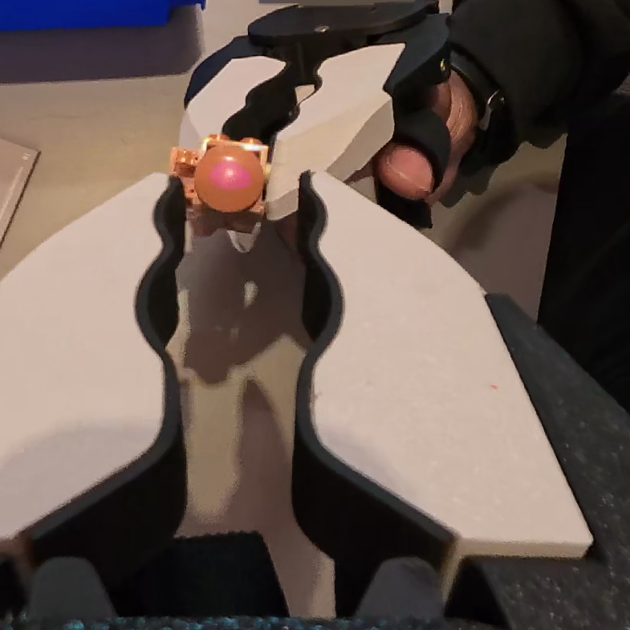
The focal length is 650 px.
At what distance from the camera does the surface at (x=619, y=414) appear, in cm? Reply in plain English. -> 8.2 centimetres or so.
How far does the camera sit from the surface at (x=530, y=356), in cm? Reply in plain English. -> About 8.8 centimetres.
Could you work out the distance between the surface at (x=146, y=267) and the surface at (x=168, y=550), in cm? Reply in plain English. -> It comes to 25.8 centimetres.
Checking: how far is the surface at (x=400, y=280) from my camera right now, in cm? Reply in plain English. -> The depth is 9.8 centimetres.
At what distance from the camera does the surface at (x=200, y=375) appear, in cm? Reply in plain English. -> About 33.7 centimetres.
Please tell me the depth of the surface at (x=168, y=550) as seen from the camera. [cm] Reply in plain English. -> I'd estimate 32.1 centimetres.
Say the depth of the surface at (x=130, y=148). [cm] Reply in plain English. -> The surface at (x=130, y=148) sits about 33.6 centimetres away.
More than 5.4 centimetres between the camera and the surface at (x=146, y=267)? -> Yes.
